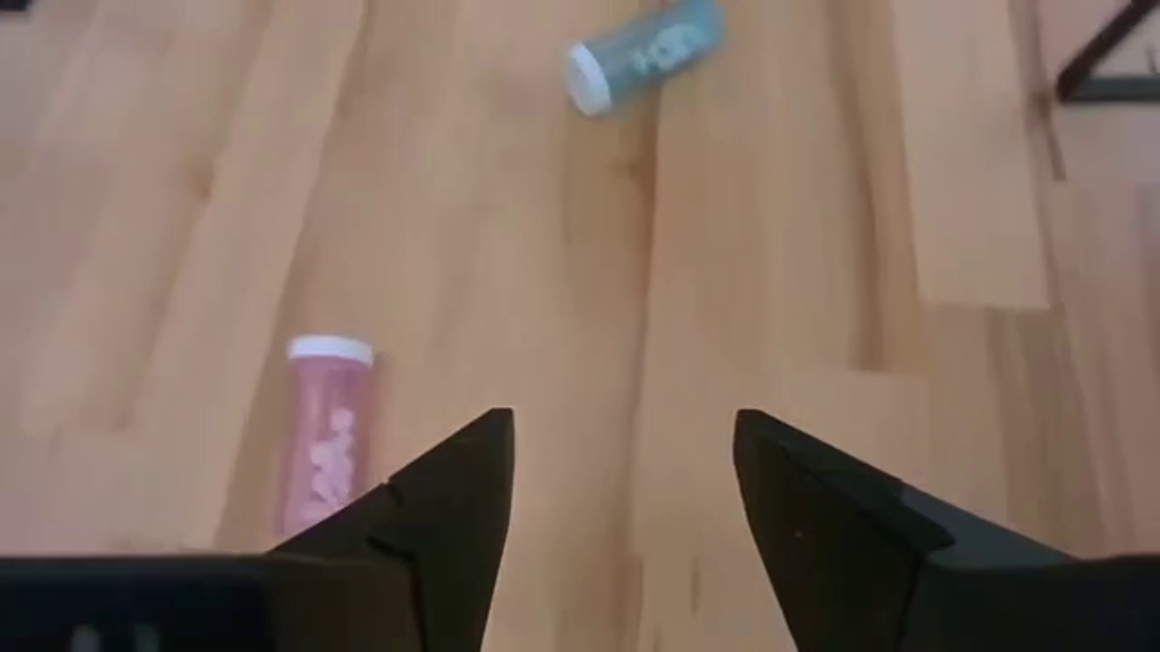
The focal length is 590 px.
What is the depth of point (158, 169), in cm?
25.2
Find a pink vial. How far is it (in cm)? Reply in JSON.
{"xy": [332, 361], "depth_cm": 19.7}
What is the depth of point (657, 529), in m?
0.185
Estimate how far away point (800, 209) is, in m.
0.216
